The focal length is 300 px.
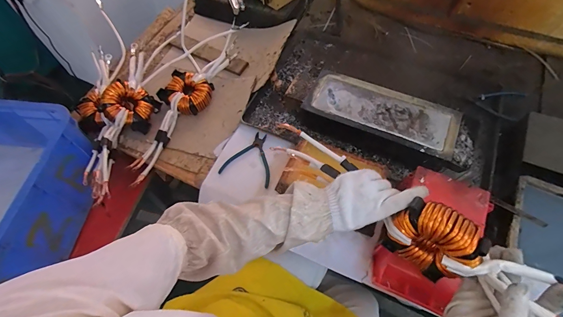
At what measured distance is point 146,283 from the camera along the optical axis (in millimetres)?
294

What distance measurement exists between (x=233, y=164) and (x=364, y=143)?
12.56 inches

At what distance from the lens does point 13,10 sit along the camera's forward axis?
1.325 metres

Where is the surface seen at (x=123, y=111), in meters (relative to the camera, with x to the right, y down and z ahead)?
(-0.395, -0.118, 0.742)

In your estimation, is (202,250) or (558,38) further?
(558,38)

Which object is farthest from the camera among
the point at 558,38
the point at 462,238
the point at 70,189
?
the point at 558,38

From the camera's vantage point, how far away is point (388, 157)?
27.57 inches

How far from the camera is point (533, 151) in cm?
63.8

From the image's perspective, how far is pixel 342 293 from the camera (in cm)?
69.0

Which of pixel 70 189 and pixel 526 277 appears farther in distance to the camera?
pixel 70 189

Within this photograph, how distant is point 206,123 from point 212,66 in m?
0.177

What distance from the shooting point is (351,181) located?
0.436 meters

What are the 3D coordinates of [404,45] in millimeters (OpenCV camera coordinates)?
(375, -345, 902)

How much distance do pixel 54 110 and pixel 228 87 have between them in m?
0.424

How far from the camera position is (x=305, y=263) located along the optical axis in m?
0.645

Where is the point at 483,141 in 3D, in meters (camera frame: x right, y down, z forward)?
(0.481, -0.040, 0.705)

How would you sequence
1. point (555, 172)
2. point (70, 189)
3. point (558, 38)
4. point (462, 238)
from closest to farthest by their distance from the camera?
point (462, 238), point (555, 172), point (70, 189), point (558, 38)

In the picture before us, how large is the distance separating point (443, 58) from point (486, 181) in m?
0.395

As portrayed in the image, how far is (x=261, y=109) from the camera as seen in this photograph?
0.794m

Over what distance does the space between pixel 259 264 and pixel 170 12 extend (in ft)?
2.960

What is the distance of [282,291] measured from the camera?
0.615 metres

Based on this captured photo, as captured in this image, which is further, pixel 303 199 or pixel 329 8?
pixel 329 8

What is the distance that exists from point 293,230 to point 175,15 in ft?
3.064
